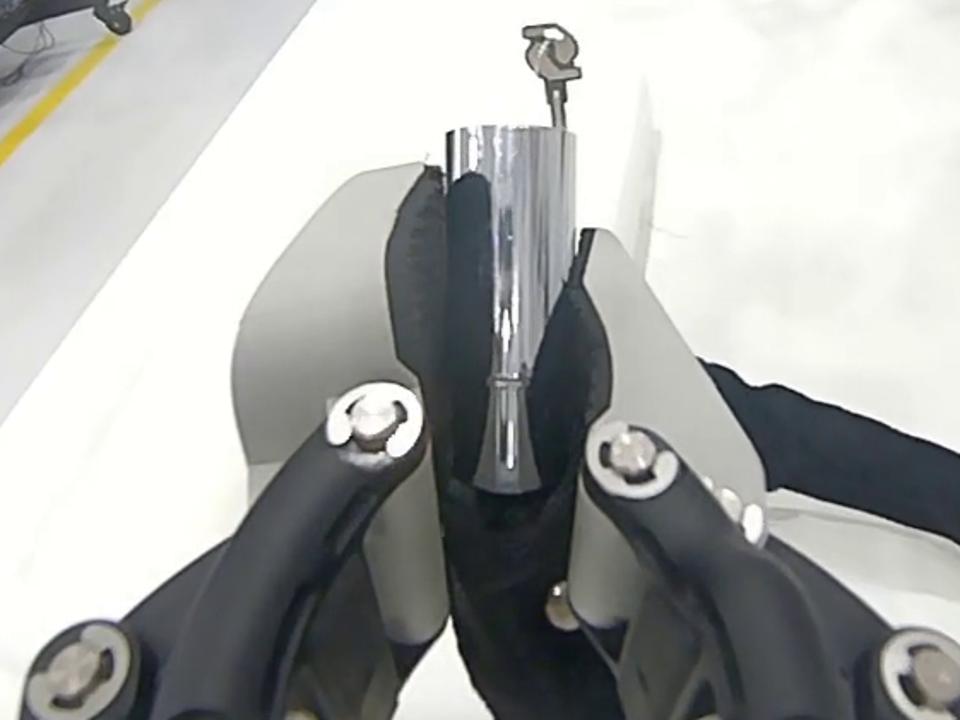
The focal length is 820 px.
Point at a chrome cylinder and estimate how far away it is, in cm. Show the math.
Location: (509, 182)
Opposite edges: (511, 127), (511, 493)
Span in the image = 493 − 127 = 366 px
Real span ≈ 5.5 cm
Distance from the camera = focal length × real span / span in the image = 820 × 5.5 / 366 = 12.3 cm
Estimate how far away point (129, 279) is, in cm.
44.2
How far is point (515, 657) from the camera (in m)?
0.112
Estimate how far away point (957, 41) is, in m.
0.429
